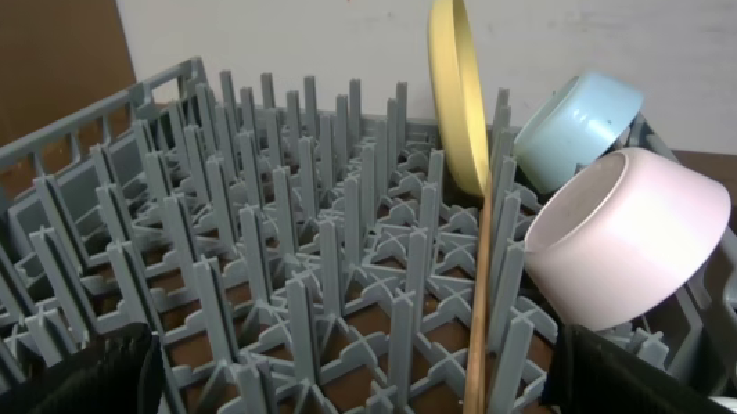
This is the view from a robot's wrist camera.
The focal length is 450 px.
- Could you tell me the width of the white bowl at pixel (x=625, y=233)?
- ~102mm
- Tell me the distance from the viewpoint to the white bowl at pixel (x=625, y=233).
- ~224mm
